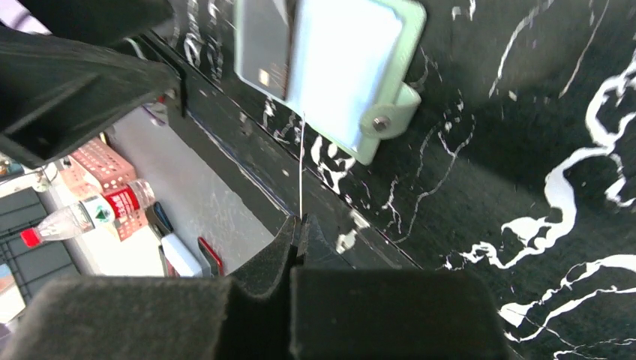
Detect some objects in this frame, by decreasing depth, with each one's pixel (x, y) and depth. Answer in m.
1. pink plastic basket: [96, 168], 0.705 m
2. plastic bottle: [76, 219], 0.612 m

